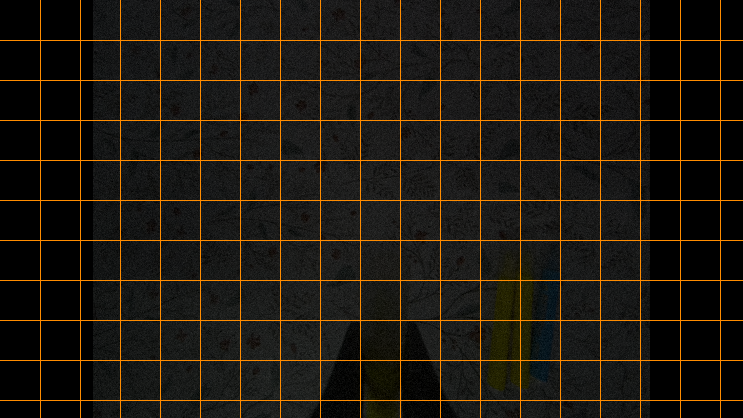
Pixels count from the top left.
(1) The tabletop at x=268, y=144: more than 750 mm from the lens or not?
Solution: no
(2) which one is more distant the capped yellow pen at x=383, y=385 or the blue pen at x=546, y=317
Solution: the blue pen
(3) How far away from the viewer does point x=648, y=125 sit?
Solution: 229 mm
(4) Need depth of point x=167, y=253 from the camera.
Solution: 312 mm
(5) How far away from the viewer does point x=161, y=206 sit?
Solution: 323 mm
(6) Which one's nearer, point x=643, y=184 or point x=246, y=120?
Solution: point x=643, y=184
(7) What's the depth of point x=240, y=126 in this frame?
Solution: 318 mm
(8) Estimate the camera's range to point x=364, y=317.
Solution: 77 mm
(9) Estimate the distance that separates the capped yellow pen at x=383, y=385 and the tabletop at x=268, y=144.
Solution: 296 mm
